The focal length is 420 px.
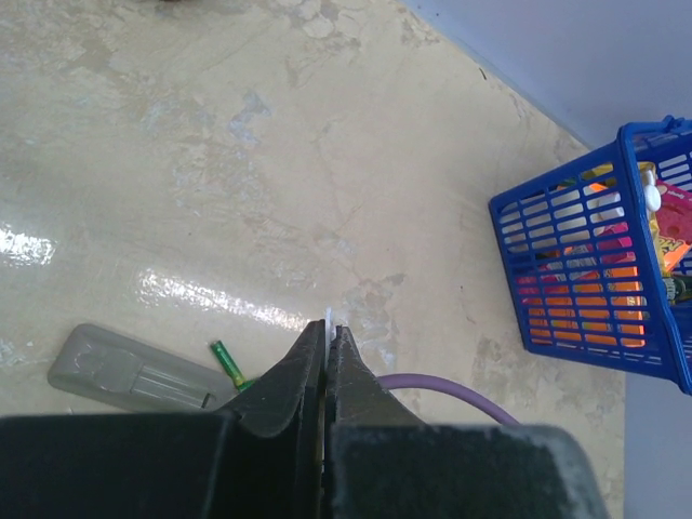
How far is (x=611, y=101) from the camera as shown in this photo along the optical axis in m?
0.711

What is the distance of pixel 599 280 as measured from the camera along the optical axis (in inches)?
18.85

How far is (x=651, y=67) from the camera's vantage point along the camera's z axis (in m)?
0.634

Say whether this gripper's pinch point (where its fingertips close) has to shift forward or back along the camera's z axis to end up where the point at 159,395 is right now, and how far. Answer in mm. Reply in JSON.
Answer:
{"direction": "forward", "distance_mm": 177}

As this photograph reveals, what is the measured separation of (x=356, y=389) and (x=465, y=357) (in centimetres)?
48.4

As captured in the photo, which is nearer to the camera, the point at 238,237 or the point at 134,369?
the point at 134,369

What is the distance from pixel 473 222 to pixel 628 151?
20.7 centimetres

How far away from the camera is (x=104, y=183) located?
13.55 inches

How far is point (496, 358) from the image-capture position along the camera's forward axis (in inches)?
22.47

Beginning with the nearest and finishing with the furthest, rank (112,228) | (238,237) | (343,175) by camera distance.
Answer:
(112,228) → (238,237) → (343,175)

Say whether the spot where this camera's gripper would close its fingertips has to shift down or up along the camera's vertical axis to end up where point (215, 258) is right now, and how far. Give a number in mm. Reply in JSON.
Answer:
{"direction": "up", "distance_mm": 28}

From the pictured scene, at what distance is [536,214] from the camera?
531 mm

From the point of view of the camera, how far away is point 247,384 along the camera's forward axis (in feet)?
1.236

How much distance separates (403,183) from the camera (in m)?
0.521

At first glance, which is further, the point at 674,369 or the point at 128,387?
the point at 674,369

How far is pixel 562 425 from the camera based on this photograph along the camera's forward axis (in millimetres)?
631

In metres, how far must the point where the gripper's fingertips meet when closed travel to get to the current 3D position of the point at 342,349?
0.036

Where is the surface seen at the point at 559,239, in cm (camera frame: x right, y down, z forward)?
(25.2, -2.9, 51.1)

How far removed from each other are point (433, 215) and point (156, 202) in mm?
326

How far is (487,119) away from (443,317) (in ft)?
1.027

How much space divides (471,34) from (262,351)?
1.796 ft

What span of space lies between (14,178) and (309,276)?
0.254 meters

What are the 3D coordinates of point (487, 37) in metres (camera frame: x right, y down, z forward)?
(0.202, -0.340, 0.629)

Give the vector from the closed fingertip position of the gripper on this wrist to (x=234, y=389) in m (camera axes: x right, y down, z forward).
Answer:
(-0.096, 0.087, 0.219)

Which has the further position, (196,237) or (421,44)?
(421,44)

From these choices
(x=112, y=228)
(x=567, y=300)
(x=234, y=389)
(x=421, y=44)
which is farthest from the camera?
(x=421, y=44)

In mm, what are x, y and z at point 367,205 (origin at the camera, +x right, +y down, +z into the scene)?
(16, -66, 487)
